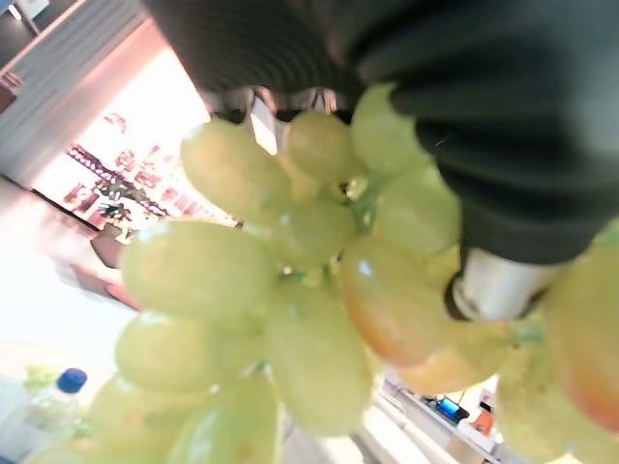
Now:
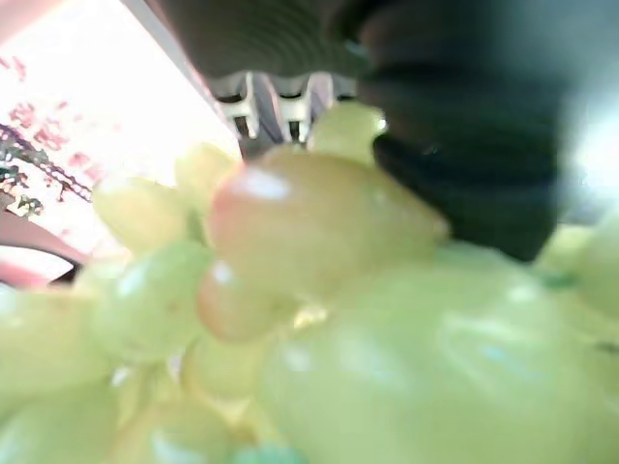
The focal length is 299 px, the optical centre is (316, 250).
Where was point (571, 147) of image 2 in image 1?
out of view
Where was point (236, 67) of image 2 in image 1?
on the gripper
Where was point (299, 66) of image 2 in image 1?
on the gripper
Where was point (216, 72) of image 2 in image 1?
on the gripper
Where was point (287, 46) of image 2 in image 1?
on the gripper
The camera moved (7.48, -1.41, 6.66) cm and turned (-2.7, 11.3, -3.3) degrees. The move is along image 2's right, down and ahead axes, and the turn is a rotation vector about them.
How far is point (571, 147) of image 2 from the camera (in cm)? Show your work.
Match in image 1: out of view, so can't triangulate
Depth by eye ≈ 4.5 cm
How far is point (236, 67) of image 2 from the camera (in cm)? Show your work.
Match in image 1: it moves with the camera, so can't triangulate
Depth by eye ≈ 7.1 cm
